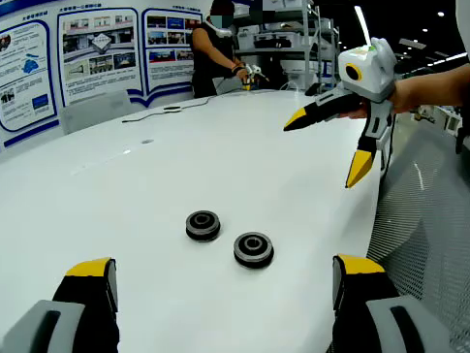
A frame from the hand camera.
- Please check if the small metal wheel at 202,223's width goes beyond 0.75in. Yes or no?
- yes
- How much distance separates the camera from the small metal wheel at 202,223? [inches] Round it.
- around 10in
